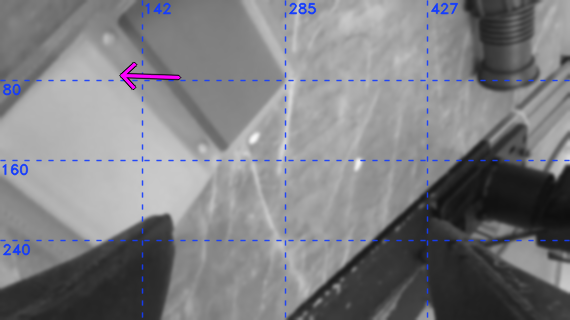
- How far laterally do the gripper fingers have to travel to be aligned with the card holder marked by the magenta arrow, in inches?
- left by 3.0 in
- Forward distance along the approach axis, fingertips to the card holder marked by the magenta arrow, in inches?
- 3.4 in
